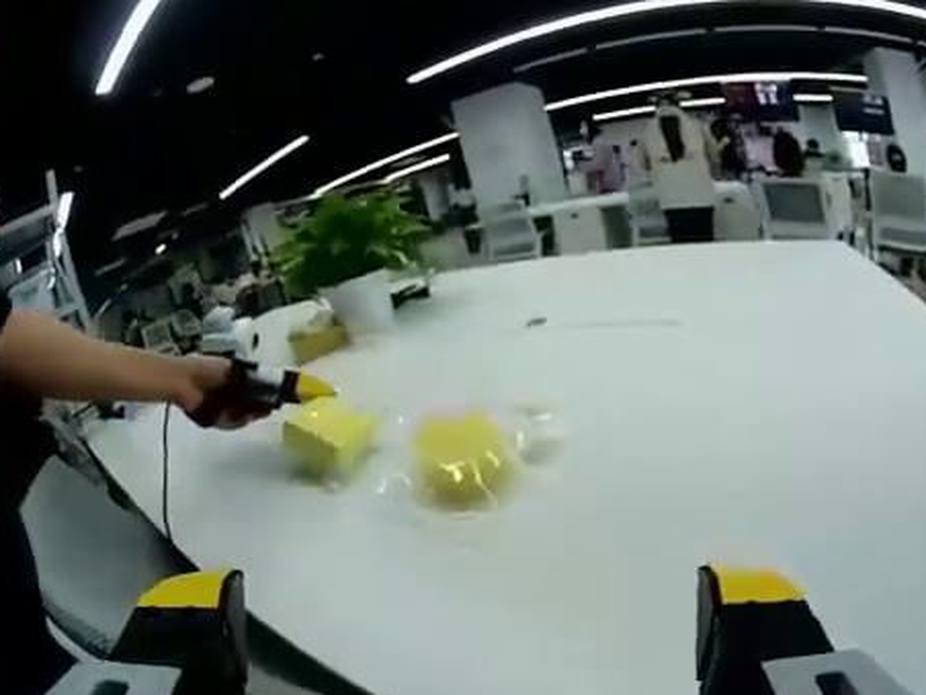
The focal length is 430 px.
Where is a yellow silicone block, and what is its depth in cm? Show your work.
Location: (461, 454)
Edge pixels: (416, 467), (509, 454)
Span in pixels = sqrt((509 - 416)^2 + (467 - 454)^2) = 94 px
Real span: about 7.9 cm
Depth = focal length * real span / span in pixels = 430 * 7.9 / 94 = 36.1 cm
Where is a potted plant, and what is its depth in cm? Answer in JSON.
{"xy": [339, 253], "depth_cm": 88.2}
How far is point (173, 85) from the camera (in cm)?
226.6
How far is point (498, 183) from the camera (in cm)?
515.6
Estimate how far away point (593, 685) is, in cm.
17.7
